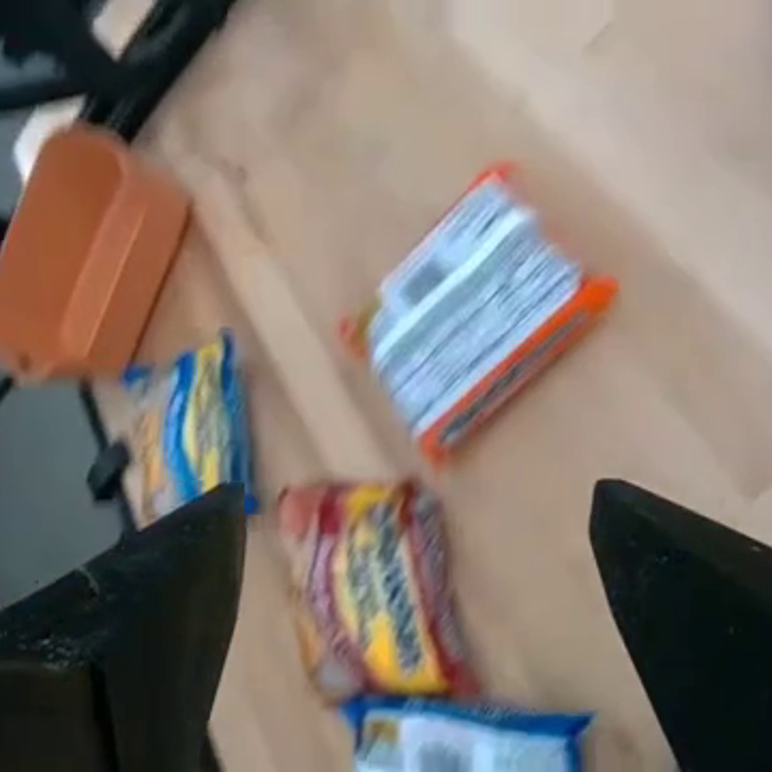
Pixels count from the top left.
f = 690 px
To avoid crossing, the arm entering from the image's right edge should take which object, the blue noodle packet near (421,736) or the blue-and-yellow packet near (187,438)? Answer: The blue noodle packet
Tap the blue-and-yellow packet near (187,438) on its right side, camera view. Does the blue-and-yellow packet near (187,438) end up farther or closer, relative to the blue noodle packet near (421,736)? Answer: Farther
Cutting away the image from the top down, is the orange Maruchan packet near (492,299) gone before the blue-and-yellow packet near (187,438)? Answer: Yes
